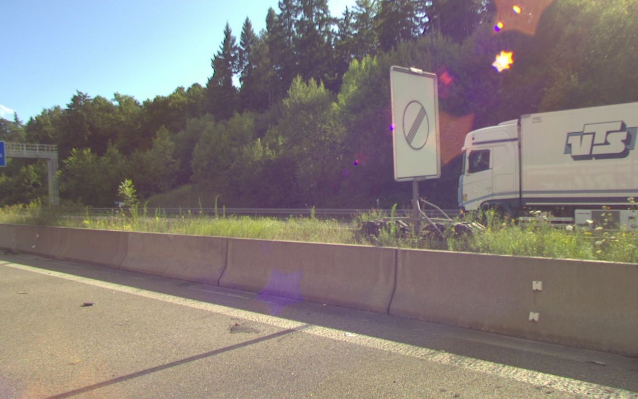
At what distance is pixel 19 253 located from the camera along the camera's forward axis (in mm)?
14727

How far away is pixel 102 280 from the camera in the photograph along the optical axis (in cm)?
937

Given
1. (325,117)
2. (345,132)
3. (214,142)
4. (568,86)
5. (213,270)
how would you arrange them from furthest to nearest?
(214,142) → (325,117) → (345,132) → (568,86) → (213,270)

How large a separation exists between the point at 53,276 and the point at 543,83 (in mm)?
24561

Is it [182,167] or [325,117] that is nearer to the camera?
[325,117]

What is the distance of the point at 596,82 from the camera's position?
22.9 meters

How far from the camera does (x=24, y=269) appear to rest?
1121cm

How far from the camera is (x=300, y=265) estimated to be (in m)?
7.60

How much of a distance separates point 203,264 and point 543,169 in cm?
1189

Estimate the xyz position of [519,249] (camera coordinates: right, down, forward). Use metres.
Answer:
(2.41, 0.58, 5.97)

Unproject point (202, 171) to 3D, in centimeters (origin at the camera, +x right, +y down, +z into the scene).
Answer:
(-1148, -268, 4803)

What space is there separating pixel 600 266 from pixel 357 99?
28093 mm

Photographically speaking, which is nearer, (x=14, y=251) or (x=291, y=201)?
(x=14, y=251)

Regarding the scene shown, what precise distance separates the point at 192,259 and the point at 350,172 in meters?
27.3

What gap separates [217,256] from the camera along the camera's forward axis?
8878mm

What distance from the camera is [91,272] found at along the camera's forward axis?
34.2ft

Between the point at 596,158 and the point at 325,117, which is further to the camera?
the point at 325,117

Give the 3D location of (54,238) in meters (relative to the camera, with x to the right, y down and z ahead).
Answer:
(-7.40, 1.07, 13.58)

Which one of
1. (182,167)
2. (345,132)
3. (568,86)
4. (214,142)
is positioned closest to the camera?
(568,86)

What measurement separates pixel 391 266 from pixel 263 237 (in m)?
2.73

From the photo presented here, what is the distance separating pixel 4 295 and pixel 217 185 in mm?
38791

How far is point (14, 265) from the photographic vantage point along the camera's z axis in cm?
1182

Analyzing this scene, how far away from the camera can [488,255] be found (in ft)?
18.8
